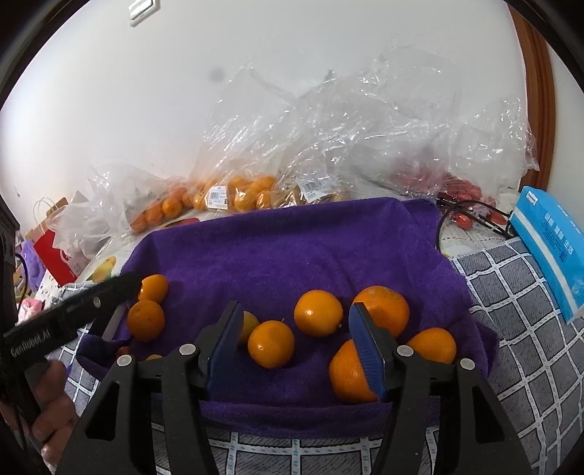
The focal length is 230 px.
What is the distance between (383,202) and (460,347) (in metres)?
0.169

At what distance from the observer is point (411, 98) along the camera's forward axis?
144 mm

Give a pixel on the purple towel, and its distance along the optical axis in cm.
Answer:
(292, 248), 24.1 cm

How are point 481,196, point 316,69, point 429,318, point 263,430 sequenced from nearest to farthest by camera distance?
point 263,430 < point 429,318 < point 481,196 < point 316,69

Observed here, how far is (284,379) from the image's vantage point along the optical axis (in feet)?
0.443

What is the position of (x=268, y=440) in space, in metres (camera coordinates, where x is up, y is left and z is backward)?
(-0.123, 0.018, -0.105)

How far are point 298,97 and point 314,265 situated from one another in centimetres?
26.8

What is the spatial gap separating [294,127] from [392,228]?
0.673 feet

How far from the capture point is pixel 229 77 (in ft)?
0.975

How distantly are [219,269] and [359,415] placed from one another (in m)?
0.201

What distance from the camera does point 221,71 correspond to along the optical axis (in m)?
0.290

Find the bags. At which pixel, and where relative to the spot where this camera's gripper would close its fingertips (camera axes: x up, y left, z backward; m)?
(329,146), offset (0.164, -0.039, -0.128)

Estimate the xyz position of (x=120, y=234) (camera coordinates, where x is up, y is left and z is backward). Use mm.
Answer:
(32, 389, -386)

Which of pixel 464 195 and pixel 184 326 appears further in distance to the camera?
pixel 464 195

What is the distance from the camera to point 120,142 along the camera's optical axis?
380 millimetres

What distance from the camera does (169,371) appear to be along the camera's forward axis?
5.8cm

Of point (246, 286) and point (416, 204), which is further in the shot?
point (416, 204)

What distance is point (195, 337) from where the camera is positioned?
17.1cm

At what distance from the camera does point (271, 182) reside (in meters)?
0.333
